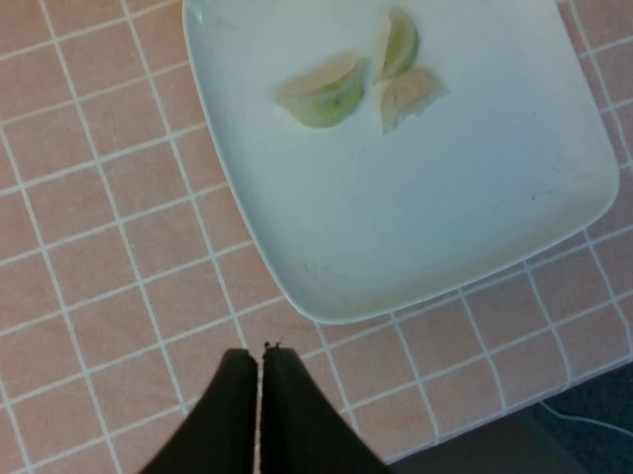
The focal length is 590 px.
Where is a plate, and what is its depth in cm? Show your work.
Location: (391, 216)
Edges: (228, 177), (574, 53)
Apparent size = √((574 - 228)² + (177 - 53)²) = 368 px
Physical size ≈ 23.9 cm
Distance from the camera = focal length × physical size / apparent size = 590 × 23.9 / 368 = 38.3 cm
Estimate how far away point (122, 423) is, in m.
0.359
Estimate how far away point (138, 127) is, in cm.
37.5
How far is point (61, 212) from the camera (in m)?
0.366
